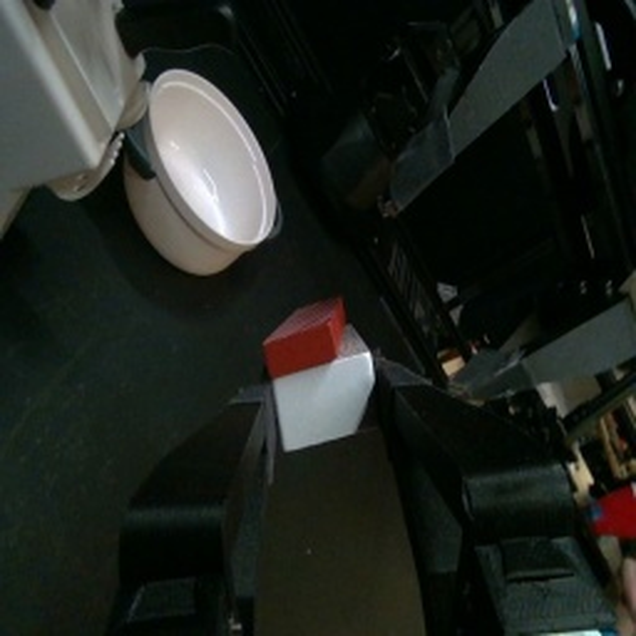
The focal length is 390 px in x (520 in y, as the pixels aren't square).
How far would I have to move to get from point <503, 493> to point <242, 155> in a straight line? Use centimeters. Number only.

32.6

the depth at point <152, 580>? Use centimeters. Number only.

6.9

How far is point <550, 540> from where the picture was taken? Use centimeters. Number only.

7.2

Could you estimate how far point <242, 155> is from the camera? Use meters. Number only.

0.349

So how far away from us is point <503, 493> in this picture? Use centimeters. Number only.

7.2

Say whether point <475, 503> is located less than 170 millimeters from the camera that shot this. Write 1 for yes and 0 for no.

1

